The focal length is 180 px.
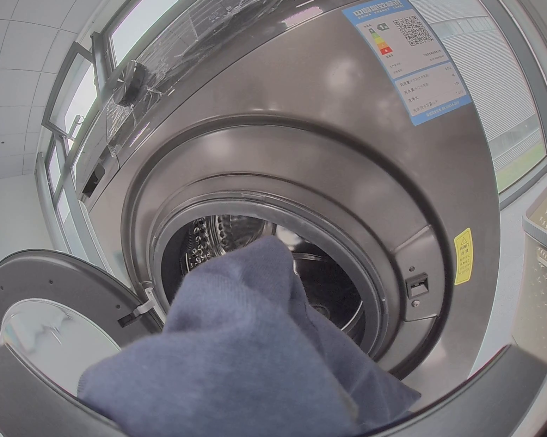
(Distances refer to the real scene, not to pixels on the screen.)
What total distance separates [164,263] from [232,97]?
0.781ft

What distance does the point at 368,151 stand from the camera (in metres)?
0.128

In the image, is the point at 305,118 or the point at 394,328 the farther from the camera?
the point at 394,328

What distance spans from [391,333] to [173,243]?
0.296 m

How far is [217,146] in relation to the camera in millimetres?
161

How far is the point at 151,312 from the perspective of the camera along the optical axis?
0.875 feet

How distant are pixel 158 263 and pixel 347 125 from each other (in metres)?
0.288

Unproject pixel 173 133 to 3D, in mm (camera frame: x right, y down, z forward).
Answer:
(-106, -90, 165)

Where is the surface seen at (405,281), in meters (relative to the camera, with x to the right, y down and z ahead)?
(0.126, 0.062, 0.152)

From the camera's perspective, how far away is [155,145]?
17.5 centimetres

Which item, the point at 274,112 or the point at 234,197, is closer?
the point at 274,112

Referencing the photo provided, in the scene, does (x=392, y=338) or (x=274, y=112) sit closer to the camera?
(x=274, y=112)

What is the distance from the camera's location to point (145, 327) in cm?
24.2

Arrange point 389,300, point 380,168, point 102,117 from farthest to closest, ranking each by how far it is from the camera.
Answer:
point 102,117, point 389,300, point 380,168

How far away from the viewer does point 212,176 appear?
0.176m

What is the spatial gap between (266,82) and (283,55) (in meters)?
0.028

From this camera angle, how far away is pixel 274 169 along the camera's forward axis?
0.514 feet

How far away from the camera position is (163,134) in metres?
0.167

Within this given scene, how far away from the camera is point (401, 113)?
11.0cm

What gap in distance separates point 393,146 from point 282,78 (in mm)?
103

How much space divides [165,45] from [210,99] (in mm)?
110

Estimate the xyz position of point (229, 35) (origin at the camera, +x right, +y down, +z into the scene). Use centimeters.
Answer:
(-3.6, -16.6, 11.4)

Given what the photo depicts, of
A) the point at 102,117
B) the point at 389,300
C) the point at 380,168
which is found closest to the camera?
the point at 380,168
